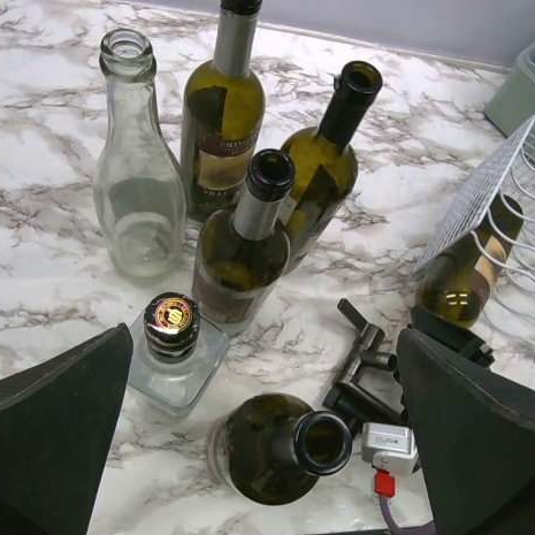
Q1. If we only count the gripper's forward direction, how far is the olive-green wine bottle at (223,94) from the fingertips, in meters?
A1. Something like 0.284 m.

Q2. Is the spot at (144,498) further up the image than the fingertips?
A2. No.

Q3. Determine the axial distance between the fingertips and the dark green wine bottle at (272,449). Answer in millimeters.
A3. 12 mm in the pointing direction.

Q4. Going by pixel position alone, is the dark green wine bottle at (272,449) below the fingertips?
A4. Yes.

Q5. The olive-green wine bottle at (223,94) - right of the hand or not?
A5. No.

